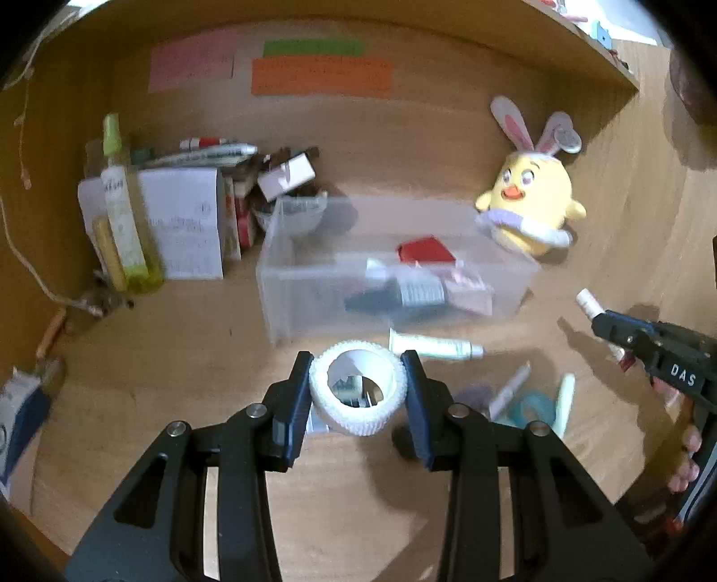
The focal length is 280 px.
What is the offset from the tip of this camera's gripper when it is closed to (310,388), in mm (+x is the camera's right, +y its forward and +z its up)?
(-18, -30, -3)

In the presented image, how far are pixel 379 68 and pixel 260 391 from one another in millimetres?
440

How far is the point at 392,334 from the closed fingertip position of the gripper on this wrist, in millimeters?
113

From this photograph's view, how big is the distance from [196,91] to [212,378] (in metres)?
0.399

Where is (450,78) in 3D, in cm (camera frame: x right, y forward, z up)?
(14.9, 32.9, 34.2)

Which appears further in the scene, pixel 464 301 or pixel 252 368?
pixel 464 301

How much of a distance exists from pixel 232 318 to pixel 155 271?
0.141 m

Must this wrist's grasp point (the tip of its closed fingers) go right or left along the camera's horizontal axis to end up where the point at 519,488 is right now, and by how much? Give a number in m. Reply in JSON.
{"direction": "right", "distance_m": 0.046}

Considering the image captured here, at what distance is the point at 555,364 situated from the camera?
0.224 meters

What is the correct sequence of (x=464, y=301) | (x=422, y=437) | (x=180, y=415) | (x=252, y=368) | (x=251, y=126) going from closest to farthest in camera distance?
1. (x=422, y=437)
2. (x=180, y=415)
3. (x=252, y=368)
4. (x=464, y=301)
5. (x=251, y=126)

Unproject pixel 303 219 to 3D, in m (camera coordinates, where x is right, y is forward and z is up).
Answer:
(-0.067, 0.327, 0.087)

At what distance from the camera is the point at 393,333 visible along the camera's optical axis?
0.240 m

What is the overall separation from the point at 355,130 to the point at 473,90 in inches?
8.63

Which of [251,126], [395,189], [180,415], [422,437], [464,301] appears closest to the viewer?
[422,437]

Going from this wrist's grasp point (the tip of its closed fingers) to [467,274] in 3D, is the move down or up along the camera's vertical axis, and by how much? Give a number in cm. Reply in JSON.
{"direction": "up", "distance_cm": 4.8}

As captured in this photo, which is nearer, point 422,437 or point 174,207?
point 422,437

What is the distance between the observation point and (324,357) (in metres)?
0.109

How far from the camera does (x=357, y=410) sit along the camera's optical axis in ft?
0.317

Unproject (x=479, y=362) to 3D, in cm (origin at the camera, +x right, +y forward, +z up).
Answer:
(11.0, 22.7, -6.6)

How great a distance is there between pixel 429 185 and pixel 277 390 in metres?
0.442

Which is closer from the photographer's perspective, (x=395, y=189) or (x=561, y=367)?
(x=561, y=367)

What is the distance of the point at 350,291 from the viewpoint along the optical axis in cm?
21.0

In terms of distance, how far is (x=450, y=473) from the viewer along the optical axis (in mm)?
146

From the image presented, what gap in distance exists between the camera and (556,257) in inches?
16.37

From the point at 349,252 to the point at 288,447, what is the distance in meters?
0.311

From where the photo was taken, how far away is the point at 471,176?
44.2 cm

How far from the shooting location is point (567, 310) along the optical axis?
0.974 ft
